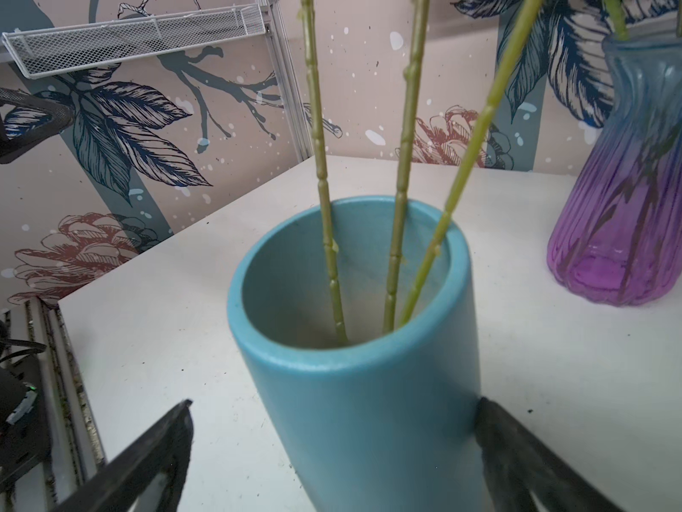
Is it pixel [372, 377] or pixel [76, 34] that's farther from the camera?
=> Pixel [76, 34] is more distant.
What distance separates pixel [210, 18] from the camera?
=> Around 62.7 centimetres.
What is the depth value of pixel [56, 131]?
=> Somewhere near 27.2 centimetres.
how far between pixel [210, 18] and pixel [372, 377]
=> Somewhere around 82.3 centimetres.
